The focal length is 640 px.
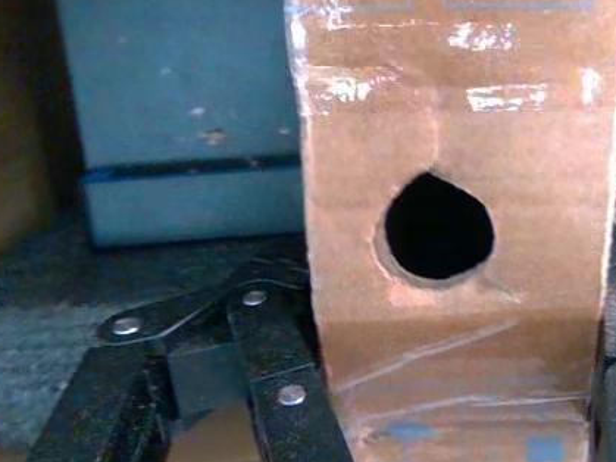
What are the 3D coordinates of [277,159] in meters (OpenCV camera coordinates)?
(-0.016, -0.039, 0.359)

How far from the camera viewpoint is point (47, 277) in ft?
1.127

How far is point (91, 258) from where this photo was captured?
0.363m

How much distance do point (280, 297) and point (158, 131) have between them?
0.259 metres

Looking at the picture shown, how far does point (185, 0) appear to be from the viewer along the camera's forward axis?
335mm

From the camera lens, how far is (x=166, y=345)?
0.110m

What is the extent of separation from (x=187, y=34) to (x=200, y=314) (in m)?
0.255

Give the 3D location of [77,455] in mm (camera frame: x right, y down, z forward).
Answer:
(-29, 28, 89)

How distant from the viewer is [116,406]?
96 mm

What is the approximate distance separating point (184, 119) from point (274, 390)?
27.9cm

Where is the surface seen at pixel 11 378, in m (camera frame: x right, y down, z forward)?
(-0.132, 0.066, 0.321)

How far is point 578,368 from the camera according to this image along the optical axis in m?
0.106

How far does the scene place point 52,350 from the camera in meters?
0.316

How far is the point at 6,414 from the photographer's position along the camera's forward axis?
32.7 centimetres

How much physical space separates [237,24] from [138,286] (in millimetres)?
141

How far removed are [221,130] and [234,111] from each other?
0.013 m

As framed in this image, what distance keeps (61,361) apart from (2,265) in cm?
7.6

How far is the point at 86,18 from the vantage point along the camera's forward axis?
34.2 cm
